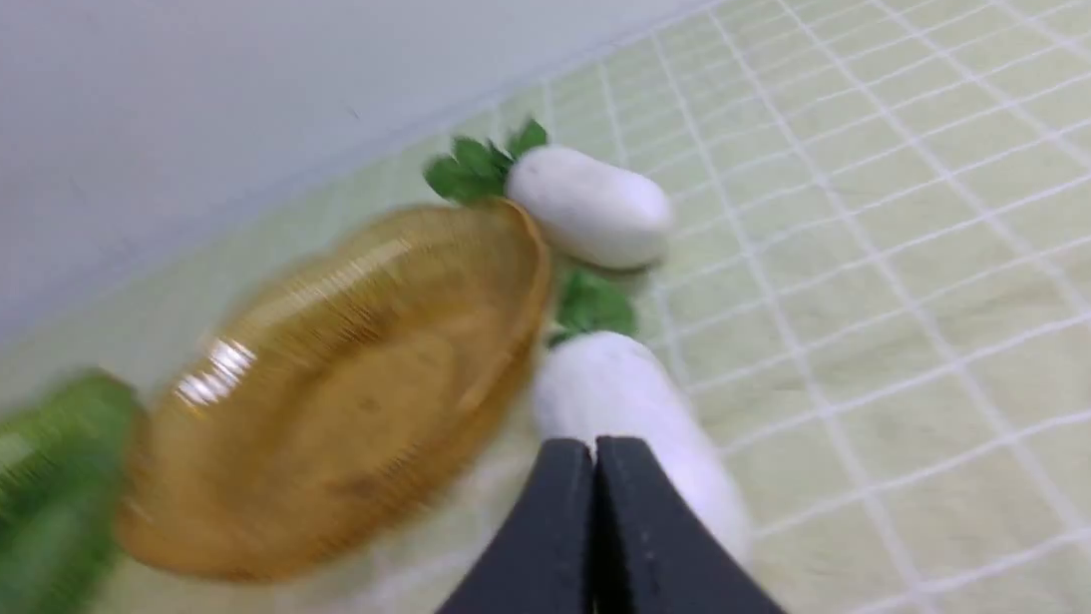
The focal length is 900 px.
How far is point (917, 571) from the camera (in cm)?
27.2
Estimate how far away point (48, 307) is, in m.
0.88
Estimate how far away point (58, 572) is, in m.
0.45
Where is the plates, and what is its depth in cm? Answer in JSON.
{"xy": [345, 385], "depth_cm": 51.1}
